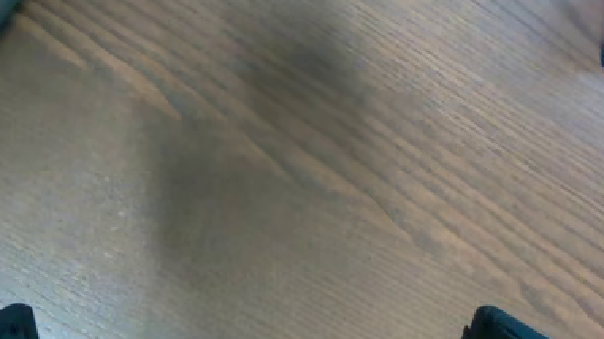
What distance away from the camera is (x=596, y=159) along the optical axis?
397mm

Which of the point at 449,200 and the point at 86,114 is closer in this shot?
the point at 86,114

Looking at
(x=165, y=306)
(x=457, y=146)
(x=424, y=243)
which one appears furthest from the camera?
(x=457, y=146)

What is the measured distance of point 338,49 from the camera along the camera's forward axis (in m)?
0.348

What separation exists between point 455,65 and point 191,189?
0.688ft

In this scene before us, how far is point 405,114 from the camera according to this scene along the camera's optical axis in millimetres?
353

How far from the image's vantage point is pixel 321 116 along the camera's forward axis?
0.332 m

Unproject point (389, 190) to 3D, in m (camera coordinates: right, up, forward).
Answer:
(0.054, -0.013, 0.335)

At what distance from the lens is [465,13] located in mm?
391

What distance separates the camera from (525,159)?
0.376m

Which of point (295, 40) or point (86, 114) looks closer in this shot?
point (86, 114)

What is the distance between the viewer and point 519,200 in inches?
14.43

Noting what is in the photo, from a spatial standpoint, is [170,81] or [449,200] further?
[449,200]

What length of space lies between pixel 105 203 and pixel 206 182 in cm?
5.8

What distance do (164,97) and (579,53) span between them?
1.057 ft

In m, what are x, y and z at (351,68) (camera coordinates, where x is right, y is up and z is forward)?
(0.032, 0.067, 0.348)

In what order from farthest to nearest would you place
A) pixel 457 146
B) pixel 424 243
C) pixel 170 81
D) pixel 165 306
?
pixel 457 146 → pixel 424 243 → pixel 170 81 → pixel 165 306

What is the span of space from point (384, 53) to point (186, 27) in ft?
0.447

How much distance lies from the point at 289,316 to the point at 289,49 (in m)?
0.166

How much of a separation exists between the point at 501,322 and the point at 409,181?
257 millimetres

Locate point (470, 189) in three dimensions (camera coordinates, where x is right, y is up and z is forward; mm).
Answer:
(110, -13, 356)

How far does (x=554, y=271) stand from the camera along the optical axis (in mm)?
362

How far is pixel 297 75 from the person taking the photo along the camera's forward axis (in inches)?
13.13
